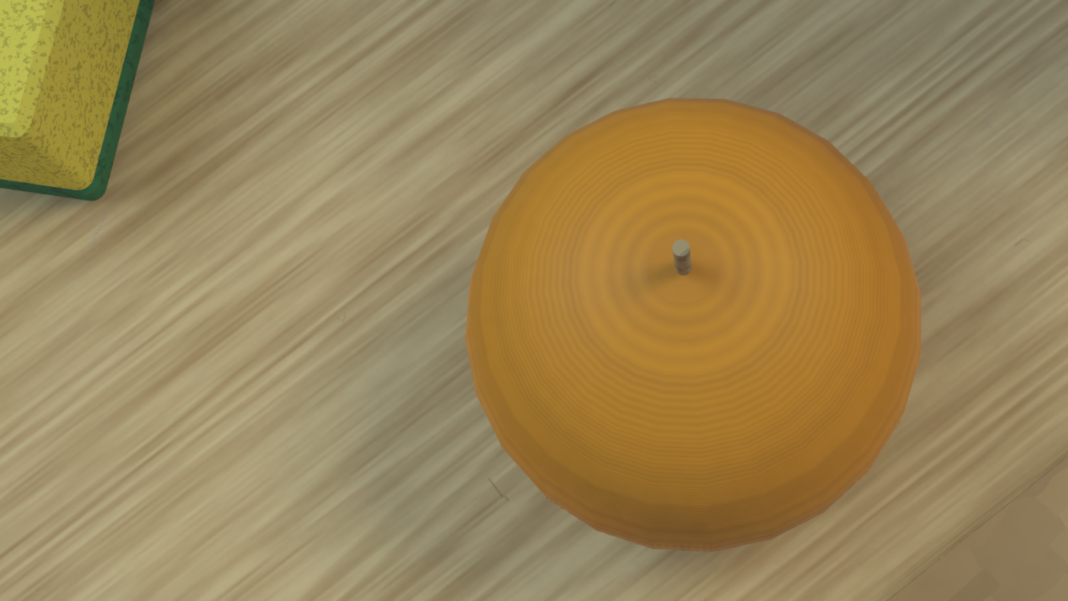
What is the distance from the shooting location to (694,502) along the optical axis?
9.89 inches

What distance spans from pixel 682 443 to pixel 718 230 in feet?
0.11

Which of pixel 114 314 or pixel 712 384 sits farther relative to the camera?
pixel 114 314

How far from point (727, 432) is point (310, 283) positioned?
0.11m

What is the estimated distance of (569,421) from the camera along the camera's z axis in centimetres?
25.0

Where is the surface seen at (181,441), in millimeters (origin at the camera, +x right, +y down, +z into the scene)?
(-69, 27, 320)

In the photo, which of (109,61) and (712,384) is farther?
(109,61)

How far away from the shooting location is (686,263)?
0.24 meters

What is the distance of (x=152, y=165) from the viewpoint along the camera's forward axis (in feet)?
1.10

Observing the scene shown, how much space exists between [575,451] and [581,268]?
0.03 m

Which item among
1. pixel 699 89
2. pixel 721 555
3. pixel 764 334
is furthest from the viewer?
pixel 699 89

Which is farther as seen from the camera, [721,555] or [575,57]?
[575,57]

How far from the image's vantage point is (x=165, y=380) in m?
0.32

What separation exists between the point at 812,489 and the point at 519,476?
0.237 ft

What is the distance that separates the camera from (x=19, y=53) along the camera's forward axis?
30.1cm

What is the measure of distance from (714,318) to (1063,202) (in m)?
0.10

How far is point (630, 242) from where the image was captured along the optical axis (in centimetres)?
24.7

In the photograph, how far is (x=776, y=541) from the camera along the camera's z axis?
0.30 m

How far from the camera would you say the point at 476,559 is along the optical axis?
0.31 m

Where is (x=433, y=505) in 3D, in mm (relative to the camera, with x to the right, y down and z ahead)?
(-19, 39, 311)

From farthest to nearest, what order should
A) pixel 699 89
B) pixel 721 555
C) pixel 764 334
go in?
pixel 699 89 → pixel 721 555 → pixel 764 334

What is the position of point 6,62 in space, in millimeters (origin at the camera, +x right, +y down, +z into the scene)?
(-97, -44, 301)

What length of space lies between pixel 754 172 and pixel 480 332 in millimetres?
51
